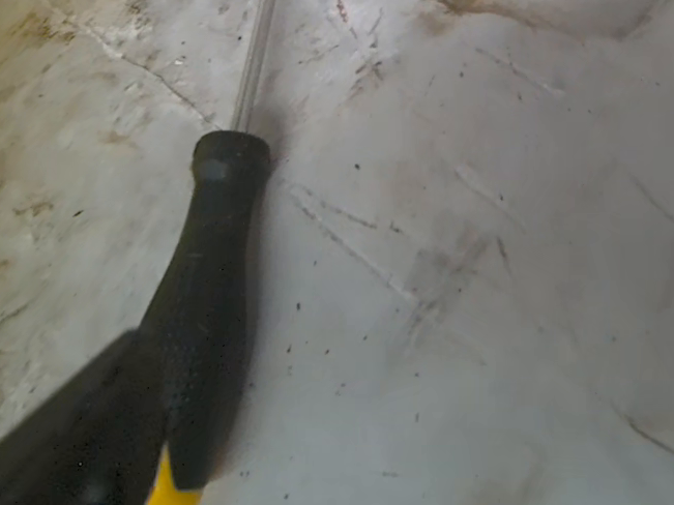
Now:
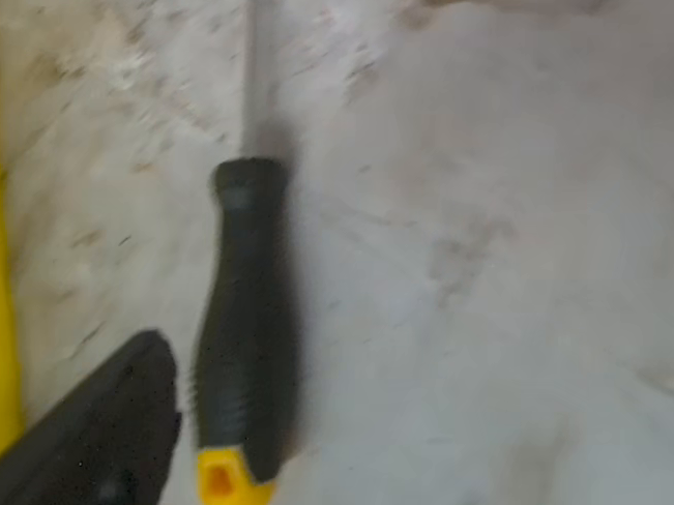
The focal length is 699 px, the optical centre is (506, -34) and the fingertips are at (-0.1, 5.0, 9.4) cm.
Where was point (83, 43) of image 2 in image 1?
[81, 7]
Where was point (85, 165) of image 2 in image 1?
[53, 129]
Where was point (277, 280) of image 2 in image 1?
[243, 271]
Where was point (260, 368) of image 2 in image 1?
[206, 360]
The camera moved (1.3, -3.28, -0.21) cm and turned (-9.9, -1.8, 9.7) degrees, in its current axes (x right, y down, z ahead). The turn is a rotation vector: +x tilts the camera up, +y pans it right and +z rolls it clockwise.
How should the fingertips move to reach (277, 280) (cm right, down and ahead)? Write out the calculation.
Same point in image 1: (243, 271)
Lens distortion: small
With the camera's turn undone = (243, 271) rotated by (9.9, 1.8, -9.7) degrees = (324, 169)
Disparity in y = 169 − 280 = -111 px
Pixels from centre = 169 − (-34) = 203 px
Depth = (focal length × move down − pixels from centre × move ahead) / disparity = (699 × (-3.28) − 203 × (-0.21)) / (-111) = (-2292.72 − (-42.63)) / (-111) = -2250.09 / (-111) = 20.3 cm
Right of the camera ≈ -6.6 cm
Down from the camera ≈ 8.5 cm
From the fingertips = (right, down, depth) − fingertips = (-6.6, 8.5, 20.3) − (-0.1, 5.0, 9.4) = (-6.5, 3.5, 10.9) cm
Between the fingers? no
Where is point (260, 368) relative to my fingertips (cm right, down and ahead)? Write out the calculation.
Same point in image 1: (206, 360)
Lens distortion: small
With the camera's turn undone = (206, 360) rotated by (9.9, 1.8, -9.7) degrees = (309, 249)
Disparity in y = 249 − 368 = -119 px
Pixels from centre = 249 − (-34) = 283 px
Depth = (focal length × move down − pixels from centre × move ahead) / disparity = (699 × (-3.28) − 283 × (-0.21)) / (-119) = (-2292.72 − (-59.43)) / (-119) = -2233.29 / (-119) = 18.8 cm
Right of the camera ≈ -6.6 cm
Down from the camera ≈ 10.2 cm
From the fingertips = (right, down, depth) − fingertips = (-6.6, 10.2, 18.8) − (-0.1, 5.0, 9.4) = (-6.5, 5.2, 9.4) cm
Between the fingers? no
